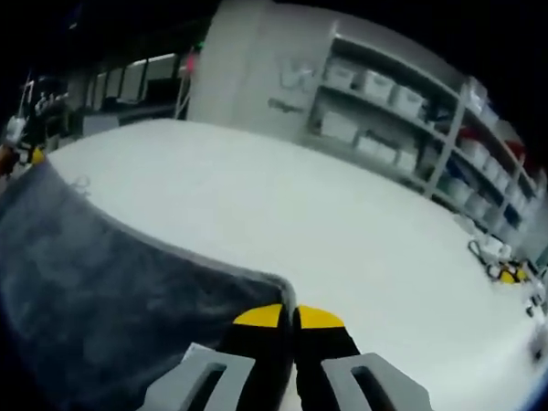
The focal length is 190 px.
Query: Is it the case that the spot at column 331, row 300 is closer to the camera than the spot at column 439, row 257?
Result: yes
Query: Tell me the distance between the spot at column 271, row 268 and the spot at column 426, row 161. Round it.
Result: 279 cm
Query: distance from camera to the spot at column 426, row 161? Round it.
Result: 197 cm
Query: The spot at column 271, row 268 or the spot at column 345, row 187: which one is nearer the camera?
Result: the spot at column 271, row 268
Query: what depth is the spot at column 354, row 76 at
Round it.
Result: 152 cm
